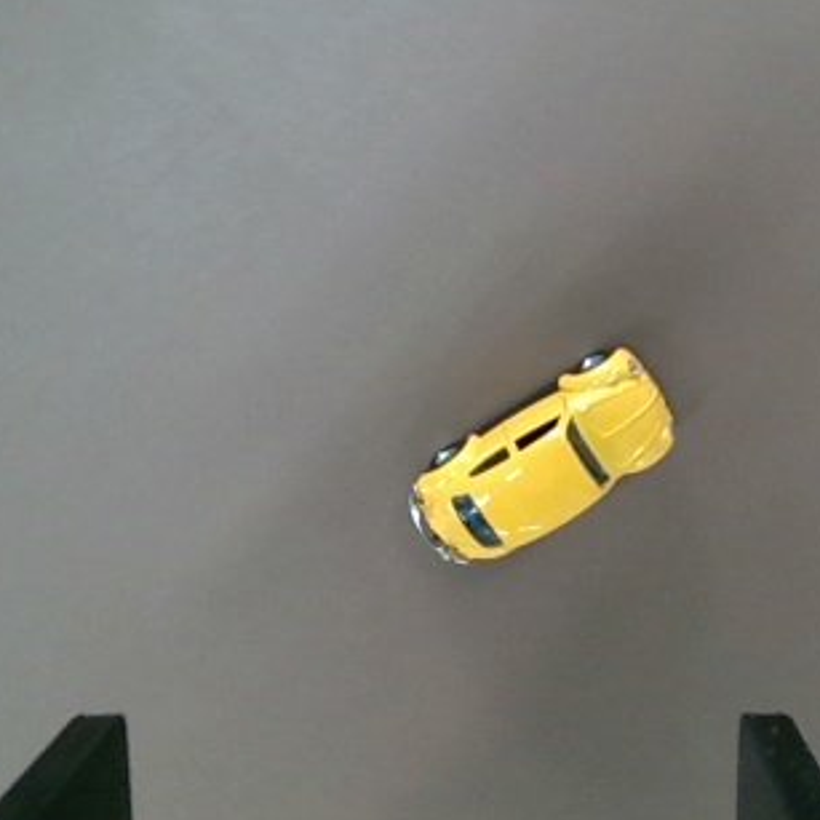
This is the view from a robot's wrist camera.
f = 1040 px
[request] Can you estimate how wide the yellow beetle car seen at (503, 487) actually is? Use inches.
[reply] About 1.9in across.
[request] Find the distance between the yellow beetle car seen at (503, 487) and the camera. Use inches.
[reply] Roughly 15.7in.
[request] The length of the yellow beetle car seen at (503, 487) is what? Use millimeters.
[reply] It measures roughly 113mm.
